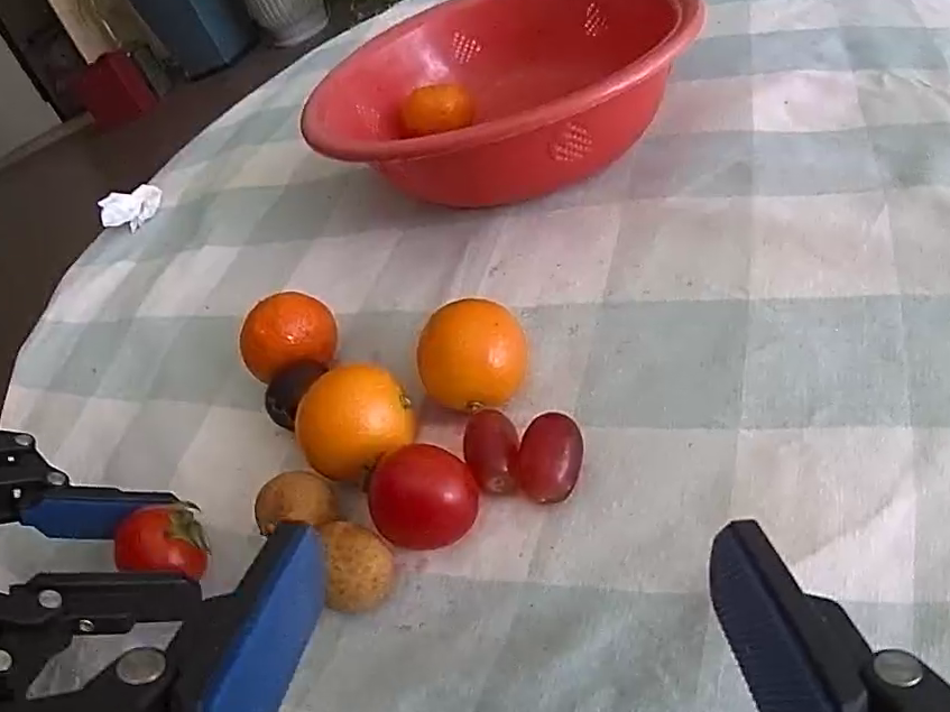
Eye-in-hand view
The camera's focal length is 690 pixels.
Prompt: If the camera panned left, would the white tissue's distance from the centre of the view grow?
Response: no

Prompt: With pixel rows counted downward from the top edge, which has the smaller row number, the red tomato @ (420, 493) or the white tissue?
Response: the white tissue

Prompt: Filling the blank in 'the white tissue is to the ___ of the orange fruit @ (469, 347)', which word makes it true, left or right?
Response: left

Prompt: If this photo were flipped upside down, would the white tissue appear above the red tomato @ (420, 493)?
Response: no

